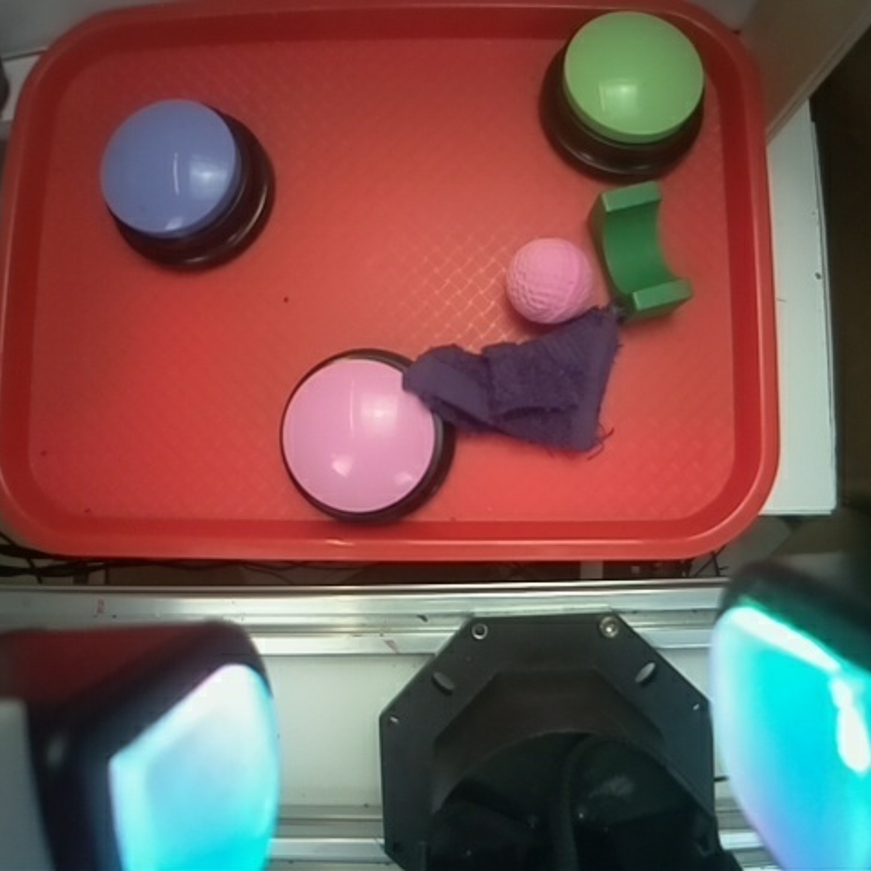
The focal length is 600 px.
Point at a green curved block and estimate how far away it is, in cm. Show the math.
Position in the image: (639, 251)
Endpoints: (618, 189), (657, 314)
Apparent span = √((657 - 618)² + (314 - 189)²) = 131 px
Real span ≈ 6.3 cm
Depth = focal length × real span / apparent span = 600 × 6.3 / 131 = 28.9 cm
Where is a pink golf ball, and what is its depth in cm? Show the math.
Position in the image: (552, 280)
Endpoints: (505, 282), (596, 282)
Apparent span = 596 - 505 = 91 px
Real span ≈ 4.3 cm
Depth = focal length × real span / apparent span = 600 × 4.3 / 91 = 28.4 cm
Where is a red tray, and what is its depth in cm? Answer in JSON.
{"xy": [363, 543], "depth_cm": 29.4}
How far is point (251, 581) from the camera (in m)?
0.301
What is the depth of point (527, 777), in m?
0.196
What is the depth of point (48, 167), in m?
0.315
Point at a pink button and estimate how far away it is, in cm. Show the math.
Position in the image: (363, 434)
Endpoints: (311, 374), (401, 499)
Apparent span = √((401 - 311)² + (499 - 374)²) = 154 px
Real span ≈ 7.3 cm
Depth = focal length × real span / apparent span = 600 × 7.3 / 154 = 28.4 cm
